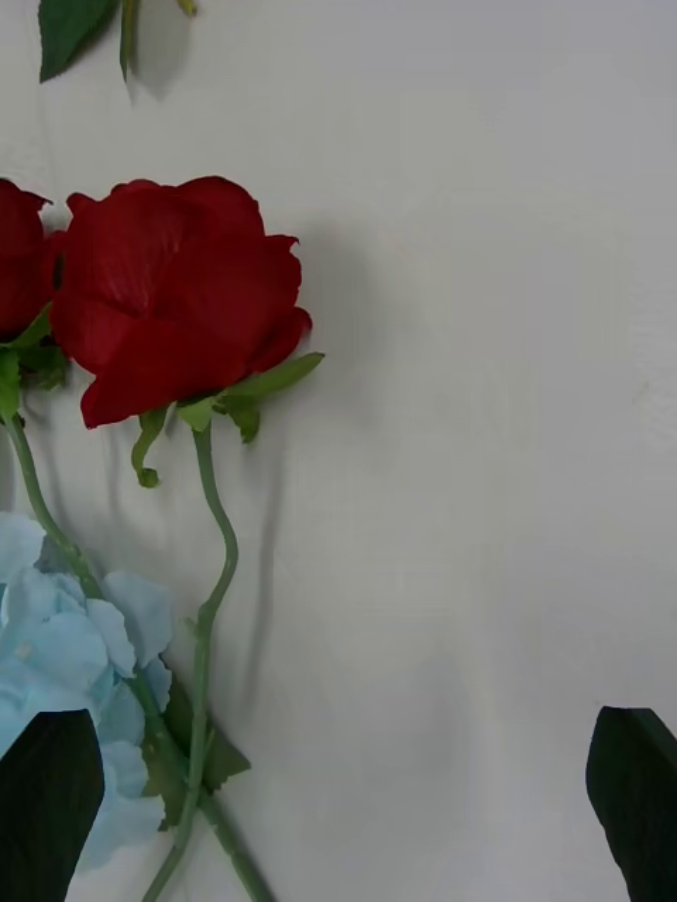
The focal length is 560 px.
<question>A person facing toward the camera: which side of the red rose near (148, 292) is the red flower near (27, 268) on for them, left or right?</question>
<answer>Right</answer>
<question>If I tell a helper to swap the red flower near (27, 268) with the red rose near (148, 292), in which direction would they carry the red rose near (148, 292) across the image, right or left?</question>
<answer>Left</answer>
